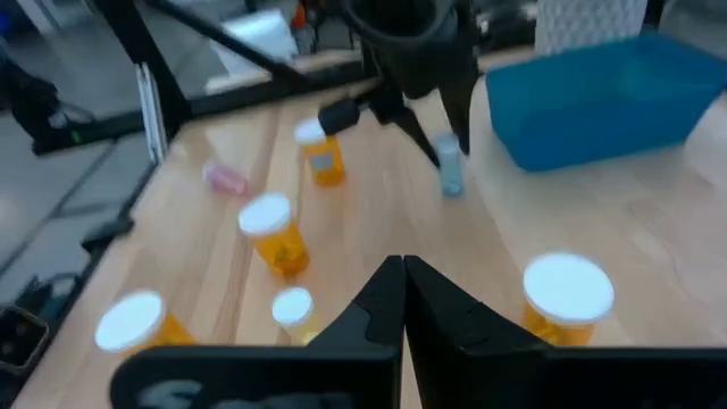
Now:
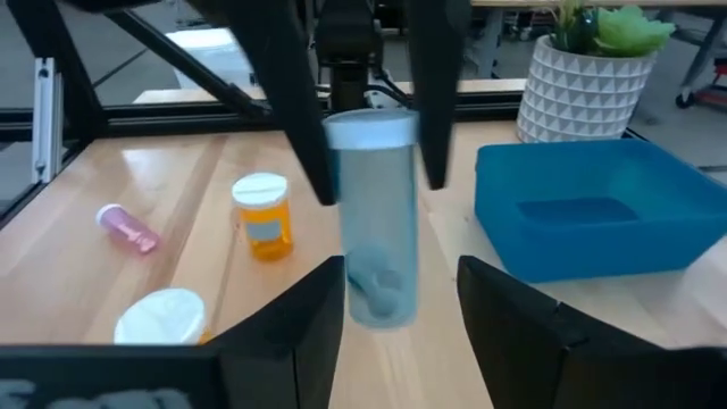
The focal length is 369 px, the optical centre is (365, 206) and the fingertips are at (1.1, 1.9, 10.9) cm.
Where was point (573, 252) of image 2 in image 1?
[569, 140]
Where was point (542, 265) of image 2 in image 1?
[545, 156]
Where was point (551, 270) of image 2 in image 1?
[555, 160]
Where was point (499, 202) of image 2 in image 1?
[513, 116]
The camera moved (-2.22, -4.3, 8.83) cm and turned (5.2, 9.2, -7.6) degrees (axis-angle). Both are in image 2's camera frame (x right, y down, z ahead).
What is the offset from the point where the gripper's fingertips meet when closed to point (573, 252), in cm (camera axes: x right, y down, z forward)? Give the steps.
Match in image 1: (569, 140)
Lens distortion: small
Corrected for the turn = (569, 140) rotated by (-5.2, -9.2, 7.6) degrees = (500, 199)
Parallax in x = 500 - 573 = -73 px
Pixels from centre = 500 - 365 = 135 px
Depth = (focal length * move right - pixels from centre * move ahead) / parallax = (369 * (-2.22) - 135 * 8.83) / (-73) = (-819.18 - 1192.05) / (-73) = -2011.23 / (-73) = 27.6 cm
Right of the camera = (x - centre x) * depth / focal length = (573 - 365) * 27.6 / 369 = 15.6 cm
Down from the camera = (y - centre y) * depth / focal length = (252 - 206) * 27.6 / 369 = 3.4 cm
From the fingertips = (right, down, depth) - fingertips = (15.6, 3.4, 27.6) - (1.1, 1.9, 10.9) = (14.5, 1.5, 16.7) cm
If I closed now, would that point be between the fingertips? no
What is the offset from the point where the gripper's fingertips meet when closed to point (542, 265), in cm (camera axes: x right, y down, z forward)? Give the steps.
Match in image 1: (545, 156)
Lens distortion: small
Corrected for the turn = (545, 156) rotated by (-5.2, -9.2, 7.6) degrees = (478, 211)
Parallax in x = 478 - 542 = -64 px
Pixels from centre = 478 - 365 = 113 px
Depth = (focal length * move right - pixels from centre * move ahead) / parallax = (369 * (-2.22) - 113 * 8.83) / (-64) = (-819.18 - 997.79) / (-64) = -1816.97 / (-64) = 28.4 cm
Right of the camera = (x - centre x) * depth / focal length = (542 - 365) * 28.4 / 369 = 13.6 cm
Down from the camera = (y - centre y) * depth / focal length = (265 - 206) * 28.4 / 369 = 4.5 cm
From the fingertips = (right, down, depth) - fingertips = (13.6, 4.5, 28.4) - (1.1, 1.9, 10.9) = (12.5, 2.6, 17.5) cm
If I closed now, would that point be between the fingertips? no
